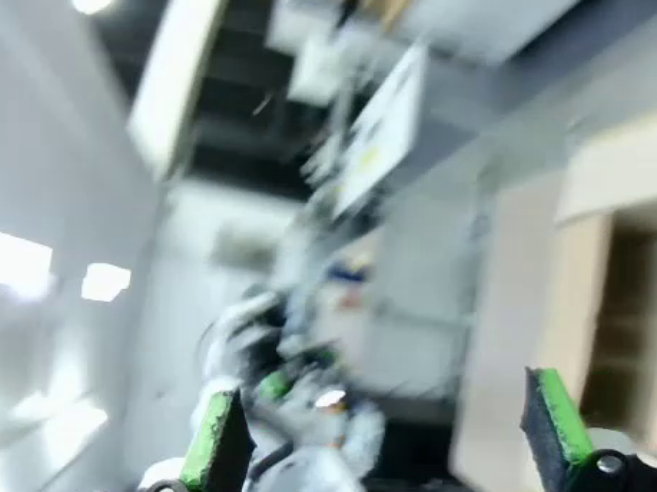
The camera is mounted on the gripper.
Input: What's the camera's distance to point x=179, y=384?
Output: Roughly 218.3 in.
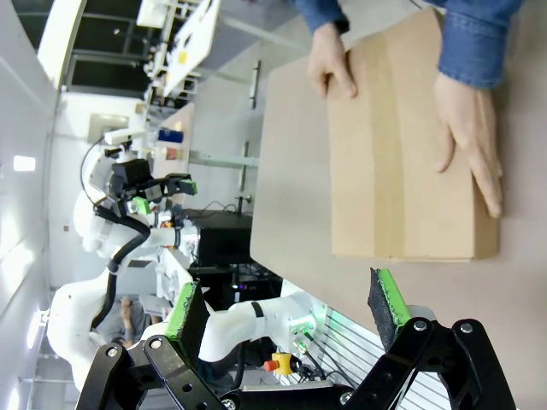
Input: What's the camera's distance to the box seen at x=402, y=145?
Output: Roughly 15.5 in.
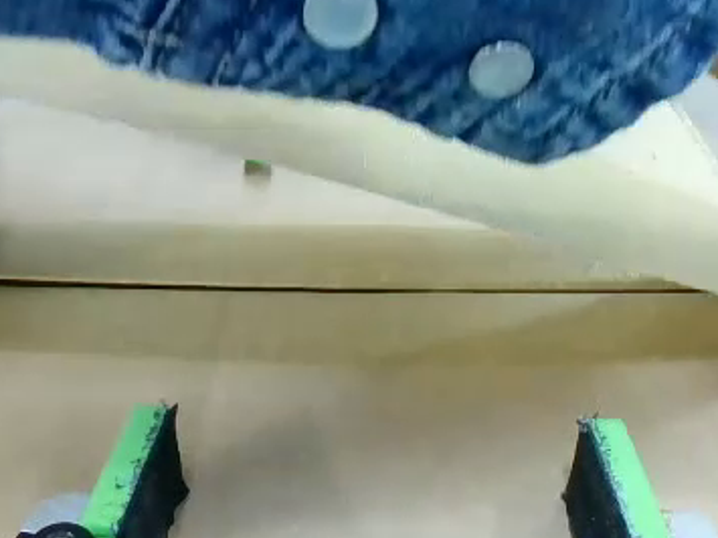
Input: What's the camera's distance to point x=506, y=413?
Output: Roughly 6.2 in.
